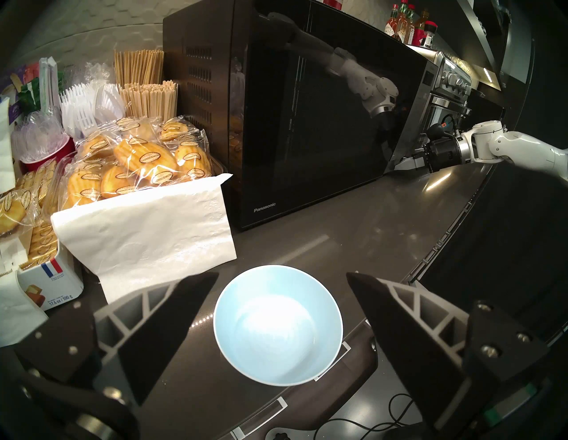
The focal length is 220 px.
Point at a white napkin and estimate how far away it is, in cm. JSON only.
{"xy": [147, 233], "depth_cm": 21.3}
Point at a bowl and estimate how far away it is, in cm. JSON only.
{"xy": [278, 325], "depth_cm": 22.9}
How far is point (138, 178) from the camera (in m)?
0.23
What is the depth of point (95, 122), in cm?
28.1
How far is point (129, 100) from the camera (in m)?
0.32
